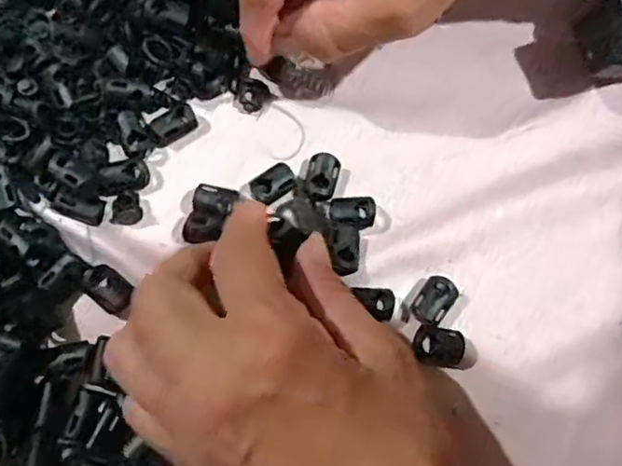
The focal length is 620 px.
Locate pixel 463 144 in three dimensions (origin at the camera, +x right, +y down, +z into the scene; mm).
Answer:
(71, -41, 285)

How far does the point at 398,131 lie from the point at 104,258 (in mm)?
143

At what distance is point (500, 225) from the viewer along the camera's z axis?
0.268 meters

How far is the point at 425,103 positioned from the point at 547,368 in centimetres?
13.1

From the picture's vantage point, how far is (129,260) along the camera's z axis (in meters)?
0.262

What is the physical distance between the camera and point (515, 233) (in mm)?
266

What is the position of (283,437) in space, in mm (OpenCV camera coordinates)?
(-8, 61, 185)

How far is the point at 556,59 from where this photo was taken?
0.296 m

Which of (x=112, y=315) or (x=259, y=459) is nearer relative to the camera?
(x=259, y=459)

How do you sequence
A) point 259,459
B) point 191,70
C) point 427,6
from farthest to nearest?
1. point 191,70
2. point 427,6
3. point 259,459

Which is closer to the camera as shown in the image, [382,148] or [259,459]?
[259,459]

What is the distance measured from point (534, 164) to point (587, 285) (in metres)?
0.059

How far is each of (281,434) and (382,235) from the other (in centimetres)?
11.3

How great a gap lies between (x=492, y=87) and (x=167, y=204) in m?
0.163

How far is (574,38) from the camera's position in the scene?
28.9 centimetres

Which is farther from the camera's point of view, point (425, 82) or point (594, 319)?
point (425, 82)

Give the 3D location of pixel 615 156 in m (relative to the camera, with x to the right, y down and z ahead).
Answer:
(0.139, -0.035, 0.279)

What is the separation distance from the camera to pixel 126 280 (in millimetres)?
261

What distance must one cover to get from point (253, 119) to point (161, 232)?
6.8cm

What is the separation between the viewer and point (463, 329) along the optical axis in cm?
26.1

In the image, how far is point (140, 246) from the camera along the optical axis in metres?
0.265

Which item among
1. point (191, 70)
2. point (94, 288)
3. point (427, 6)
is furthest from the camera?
point (191, 70)

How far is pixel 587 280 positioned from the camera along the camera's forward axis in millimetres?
264
